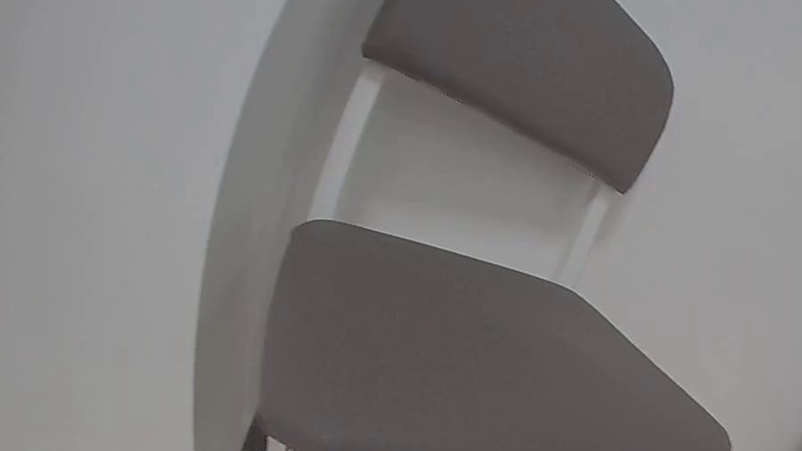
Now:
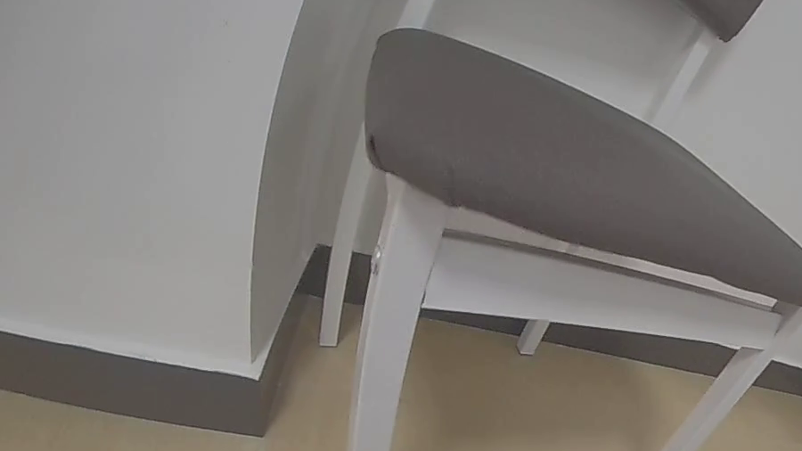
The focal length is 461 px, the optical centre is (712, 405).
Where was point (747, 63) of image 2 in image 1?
[650, 206]
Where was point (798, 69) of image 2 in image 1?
[698, 205]
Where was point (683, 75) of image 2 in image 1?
[586, 229]
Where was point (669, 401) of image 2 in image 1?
out of view
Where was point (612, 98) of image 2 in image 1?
[523, 256]
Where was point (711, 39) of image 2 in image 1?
[609, 193]
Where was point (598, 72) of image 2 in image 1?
[507, 233]
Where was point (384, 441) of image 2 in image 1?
out of view
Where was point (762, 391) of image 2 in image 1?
out of view
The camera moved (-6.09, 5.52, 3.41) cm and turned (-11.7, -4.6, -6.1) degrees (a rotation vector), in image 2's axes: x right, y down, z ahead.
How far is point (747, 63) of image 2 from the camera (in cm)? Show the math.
Match in image 1: (650, 206)
Lens distortion: too large to triangulate
Estimated depth ≈ 60.4 cm
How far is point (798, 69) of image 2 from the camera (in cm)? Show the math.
Match in image 1: (698, 205)
Lens distortion: too large to triangulate
Estimated depth ≈ 63.5 cm
